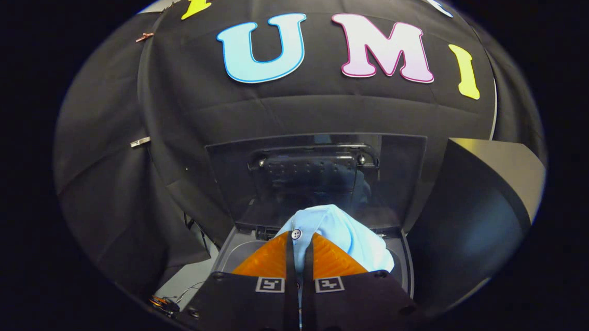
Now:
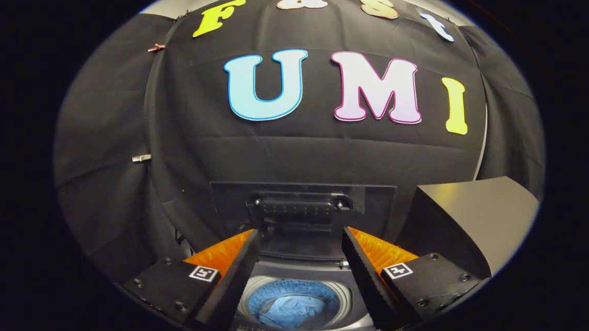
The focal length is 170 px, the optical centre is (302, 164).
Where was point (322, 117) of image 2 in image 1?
[328, 75]
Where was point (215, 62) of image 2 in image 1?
[207, 35]
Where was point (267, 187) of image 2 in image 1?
[271, 143]
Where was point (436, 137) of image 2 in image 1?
[450, 99]
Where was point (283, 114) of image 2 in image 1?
[285, 73]
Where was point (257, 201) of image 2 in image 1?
[261, 162]
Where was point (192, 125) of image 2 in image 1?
[189, 98]
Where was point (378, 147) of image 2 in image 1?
[391, 106]
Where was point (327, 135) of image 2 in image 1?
[336, 92]
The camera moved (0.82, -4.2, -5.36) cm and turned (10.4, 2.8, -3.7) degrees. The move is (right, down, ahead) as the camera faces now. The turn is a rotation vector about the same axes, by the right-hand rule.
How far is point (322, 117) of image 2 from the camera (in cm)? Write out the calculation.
Match in image 1: (328, 75)
Lens distortion: too large to triangulate
Estimated depth ≈ 57.6 cm
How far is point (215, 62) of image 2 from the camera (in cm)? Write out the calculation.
Match in image 1: (207, 35)
Lens distortion: too large to triangulate
Estimated depth ≈ 53.4 cm
